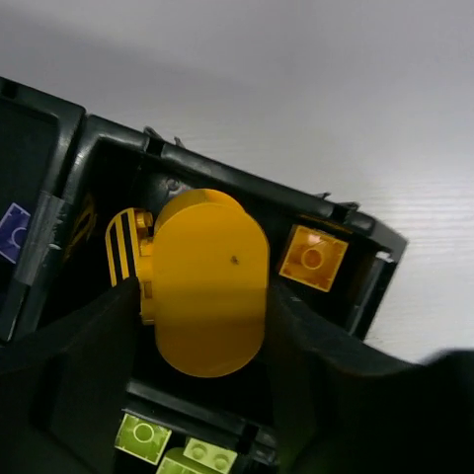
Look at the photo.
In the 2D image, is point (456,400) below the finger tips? Yes.
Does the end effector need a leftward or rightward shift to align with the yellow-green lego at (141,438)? Left.
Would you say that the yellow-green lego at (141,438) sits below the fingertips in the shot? Yes.
